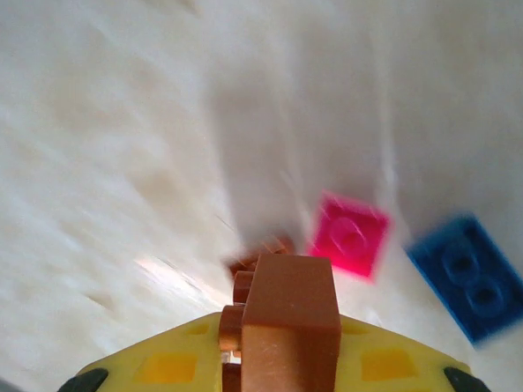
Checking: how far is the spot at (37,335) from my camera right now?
Roughly 0.228 m.

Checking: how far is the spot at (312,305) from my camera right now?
Roughly 0.068 m.

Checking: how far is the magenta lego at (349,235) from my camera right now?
Roughly 0.157 m.

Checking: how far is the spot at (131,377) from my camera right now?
Roughly 0.060 m.

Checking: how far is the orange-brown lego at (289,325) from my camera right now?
Roughly 0.062 m.

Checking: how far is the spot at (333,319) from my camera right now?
Roughly 0.063 m.

